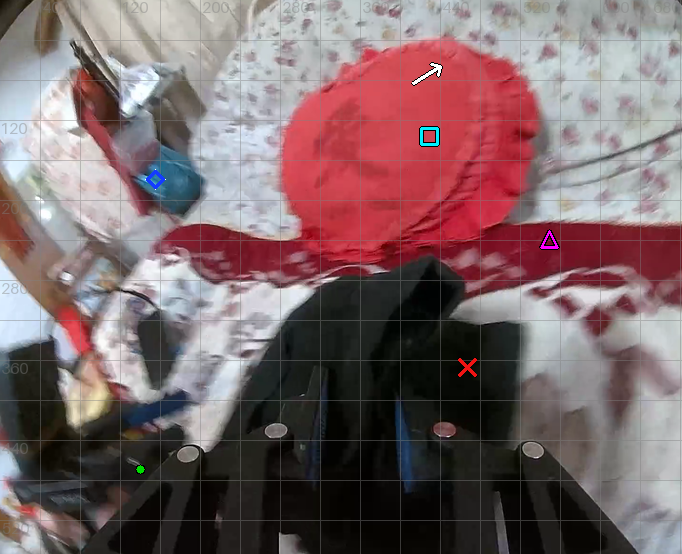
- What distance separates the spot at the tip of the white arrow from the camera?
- It's about 274 mm away.
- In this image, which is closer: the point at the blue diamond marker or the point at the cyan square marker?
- Should be the point at the cyan square marker.
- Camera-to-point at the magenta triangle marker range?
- It's about 242 mm away.
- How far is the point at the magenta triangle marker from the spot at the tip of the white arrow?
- About 239 mm.
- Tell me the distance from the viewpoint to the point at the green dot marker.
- Roughly 109 mm.
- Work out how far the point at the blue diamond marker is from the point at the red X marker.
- Around 1124 mm, point to point.
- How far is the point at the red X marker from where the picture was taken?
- I'd say 170 mm.
